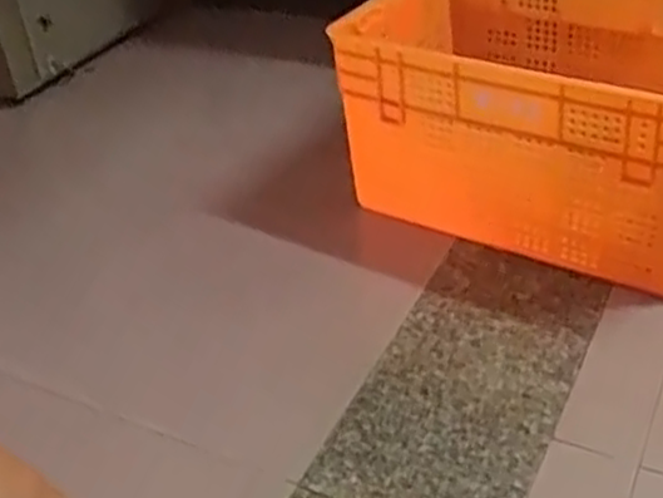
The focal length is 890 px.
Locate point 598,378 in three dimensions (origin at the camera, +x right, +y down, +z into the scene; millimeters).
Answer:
(349, 169, 1152)

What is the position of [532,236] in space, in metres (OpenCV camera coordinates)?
(0.305, -0.019, 1.336)

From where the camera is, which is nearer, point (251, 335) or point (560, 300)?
point (560, 300)

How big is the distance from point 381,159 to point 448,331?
12.22 inches

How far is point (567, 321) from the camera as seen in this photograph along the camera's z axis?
122.2 centimetres

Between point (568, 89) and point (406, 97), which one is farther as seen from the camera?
point (406, 97)

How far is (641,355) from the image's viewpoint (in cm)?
119.0

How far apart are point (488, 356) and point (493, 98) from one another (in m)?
0.353

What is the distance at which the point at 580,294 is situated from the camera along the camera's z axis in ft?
4.317

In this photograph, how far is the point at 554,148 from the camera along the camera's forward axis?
1208mm

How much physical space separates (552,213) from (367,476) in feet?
1.591

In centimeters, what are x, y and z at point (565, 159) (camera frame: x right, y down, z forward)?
(32.5, -12.3, 121.0)

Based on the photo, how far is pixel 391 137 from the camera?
1355 mm

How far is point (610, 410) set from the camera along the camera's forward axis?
110.8cm

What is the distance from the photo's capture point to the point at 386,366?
1199mm

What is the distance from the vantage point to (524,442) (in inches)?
41.81

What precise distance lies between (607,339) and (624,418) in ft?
0.473

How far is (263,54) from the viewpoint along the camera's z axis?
225.1 centimetres

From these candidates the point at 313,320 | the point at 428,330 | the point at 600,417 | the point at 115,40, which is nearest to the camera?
the point at 600,417

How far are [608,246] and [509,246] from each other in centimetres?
16.4

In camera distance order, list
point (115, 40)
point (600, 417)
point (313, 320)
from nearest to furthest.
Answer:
1. point (600, 417)
2. point (313, 320)
3. point (115, 40)

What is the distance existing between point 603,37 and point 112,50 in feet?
3.712

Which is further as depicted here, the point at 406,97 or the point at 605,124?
the point at 406,97
